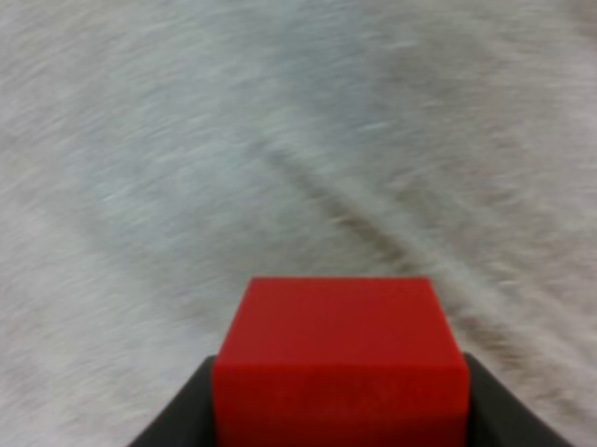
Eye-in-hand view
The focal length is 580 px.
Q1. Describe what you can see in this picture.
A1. A red block sits between two dark gripper fingers at the bottom of the view, in front of a blurry greyish surface with a darker diagonal streak.

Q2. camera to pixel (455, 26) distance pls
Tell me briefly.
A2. Maybe 22.9 cm.

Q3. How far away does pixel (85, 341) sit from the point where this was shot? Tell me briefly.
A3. Maybe 25.2 cm.

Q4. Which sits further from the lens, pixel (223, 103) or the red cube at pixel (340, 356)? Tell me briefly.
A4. Pixel (223, 103) is farther.

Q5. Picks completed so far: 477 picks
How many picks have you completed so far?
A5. I have completed 477 picks so far.

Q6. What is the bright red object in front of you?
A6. A block

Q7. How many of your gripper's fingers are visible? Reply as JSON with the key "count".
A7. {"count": 2}

